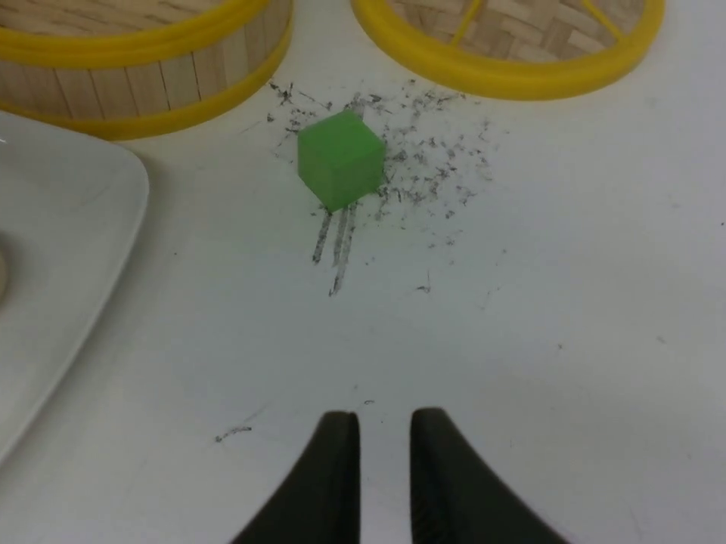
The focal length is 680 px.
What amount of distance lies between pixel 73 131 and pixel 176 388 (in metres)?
0.158

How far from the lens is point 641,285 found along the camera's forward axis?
0.360 meters

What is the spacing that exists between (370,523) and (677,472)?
5.43 inches

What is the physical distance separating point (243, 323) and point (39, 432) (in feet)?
0.329

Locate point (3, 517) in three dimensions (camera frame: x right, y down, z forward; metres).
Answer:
(-0.146, 0.100, 0.276)

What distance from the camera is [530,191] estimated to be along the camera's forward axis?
1.288 feet

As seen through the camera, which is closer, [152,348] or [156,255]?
[152,348]

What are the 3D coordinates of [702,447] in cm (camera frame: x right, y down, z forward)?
(15.3, 8.0, 31.2)

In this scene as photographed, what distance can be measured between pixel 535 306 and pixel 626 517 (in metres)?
0.107

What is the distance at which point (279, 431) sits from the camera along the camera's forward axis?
30.4cm

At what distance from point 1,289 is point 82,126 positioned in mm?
115

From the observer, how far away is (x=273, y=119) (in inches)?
16.23

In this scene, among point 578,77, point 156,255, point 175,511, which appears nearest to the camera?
point 175,511

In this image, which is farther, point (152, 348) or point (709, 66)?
point (709, 66)

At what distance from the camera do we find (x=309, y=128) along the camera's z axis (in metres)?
0.362

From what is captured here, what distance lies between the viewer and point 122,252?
1.074ft

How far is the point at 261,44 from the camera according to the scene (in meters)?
0.407

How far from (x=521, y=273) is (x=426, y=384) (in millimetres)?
83

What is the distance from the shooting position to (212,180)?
1.257ft

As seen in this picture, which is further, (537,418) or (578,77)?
(578,77)

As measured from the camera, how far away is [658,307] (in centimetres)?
35.3

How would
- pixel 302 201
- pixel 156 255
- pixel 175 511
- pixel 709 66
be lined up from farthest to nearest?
pixel 709 66
pixel 302 201
pixel 156 255
pixel 175 511

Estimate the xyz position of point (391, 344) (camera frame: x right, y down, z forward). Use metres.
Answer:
(0.014, 0.035, 0.332)
